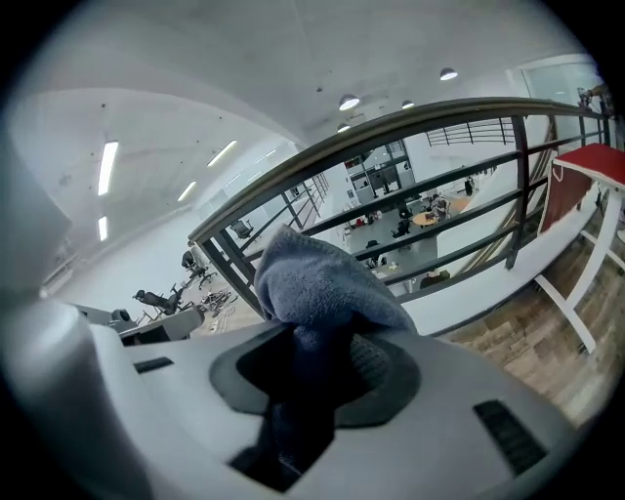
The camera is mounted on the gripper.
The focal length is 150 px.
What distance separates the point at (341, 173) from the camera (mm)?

It's roughly 7785mm from the lens.

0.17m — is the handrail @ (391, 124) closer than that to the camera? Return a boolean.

False

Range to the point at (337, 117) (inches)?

Somewhere near 212.9in.

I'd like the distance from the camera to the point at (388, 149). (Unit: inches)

Roughly 275.3in.

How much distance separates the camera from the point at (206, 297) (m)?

Estimated at 2.416m.

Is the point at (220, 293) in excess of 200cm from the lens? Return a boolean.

True

